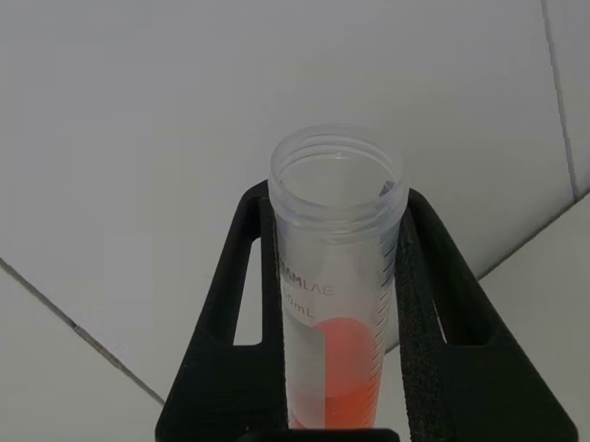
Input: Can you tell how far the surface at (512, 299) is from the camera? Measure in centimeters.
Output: 41.0 centimeters.
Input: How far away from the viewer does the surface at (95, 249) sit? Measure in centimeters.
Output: 29.0 centimeters.
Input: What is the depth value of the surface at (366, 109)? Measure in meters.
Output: 0.329 meters.
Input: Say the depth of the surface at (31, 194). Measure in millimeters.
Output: 259 millimeters.
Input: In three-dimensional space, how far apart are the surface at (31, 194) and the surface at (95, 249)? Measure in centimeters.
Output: 4.9 centimeters.
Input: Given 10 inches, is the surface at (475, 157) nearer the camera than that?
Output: Nope.
